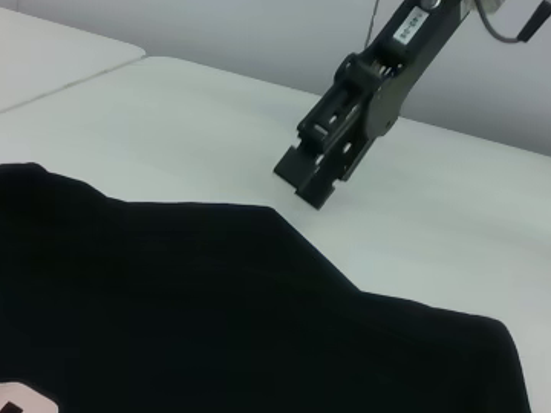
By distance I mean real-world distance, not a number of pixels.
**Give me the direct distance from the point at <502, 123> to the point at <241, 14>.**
~0.261 m

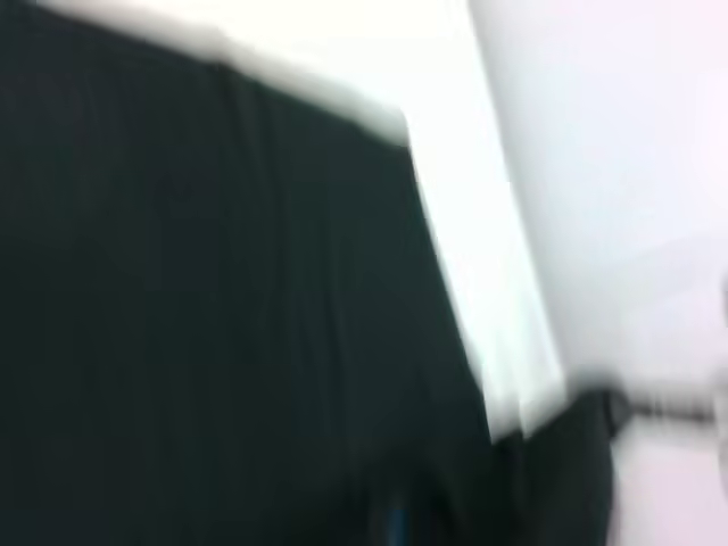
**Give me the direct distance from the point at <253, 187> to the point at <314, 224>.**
~0.059 m

